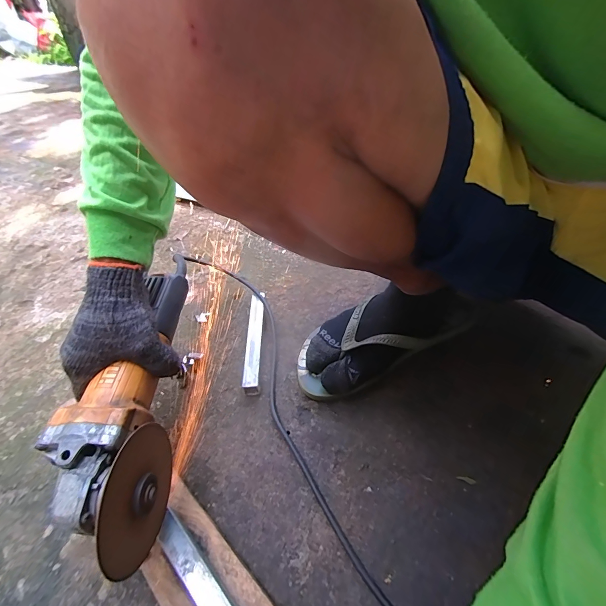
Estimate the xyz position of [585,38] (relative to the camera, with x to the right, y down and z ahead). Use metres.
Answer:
(0.122, -0.114, 0.138)

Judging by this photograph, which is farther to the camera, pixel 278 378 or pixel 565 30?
pixel 278 378

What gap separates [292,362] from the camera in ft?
1.43

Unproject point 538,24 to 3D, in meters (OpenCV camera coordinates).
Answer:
(0.111, -0.132, 0.151)

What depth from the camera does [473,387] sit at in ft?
1.26

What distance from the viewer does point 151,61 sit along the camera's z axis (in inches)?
4.25

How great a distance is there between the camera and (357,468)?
1.097 ft

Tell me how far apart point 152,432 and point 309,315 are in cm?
27.6

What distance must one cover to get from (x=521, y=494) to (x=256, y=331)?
0.34m

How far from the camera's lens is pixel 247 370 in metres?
0.41

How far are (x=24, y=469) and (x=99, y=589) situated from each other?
16.6cm

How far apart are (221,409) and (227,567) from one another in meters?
0.16

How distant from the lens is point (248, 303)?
20.34 inches

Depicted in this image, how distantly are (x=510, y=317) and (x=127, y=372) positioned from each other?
1.518ft

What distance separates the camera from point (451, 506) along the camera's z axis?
0.998 feet

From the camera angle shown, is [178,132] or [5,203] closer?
[178,132]

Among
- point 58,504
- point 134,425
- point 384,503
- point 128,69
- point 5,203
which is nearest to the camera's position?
point 128,69

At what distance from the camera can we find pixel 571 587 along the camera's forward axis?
5.78 inches

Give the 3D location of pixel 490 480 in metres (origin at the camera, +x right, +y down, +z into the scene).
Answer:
(0.185, 0.176, 0.317)

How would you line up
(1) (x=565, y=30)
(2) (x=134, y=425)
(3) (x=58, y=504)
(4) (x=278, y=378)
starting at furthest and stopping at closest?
(4) (x=278, y=378) → (2) (x=134, y=425) → (3) (x=58, y=504) → (1) (x=565, y=30)

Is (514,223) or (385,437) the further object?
(514,223)

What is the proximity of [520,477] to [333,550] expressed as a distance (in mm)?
196

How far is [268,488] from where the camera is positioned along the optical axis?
32.7 centimetres
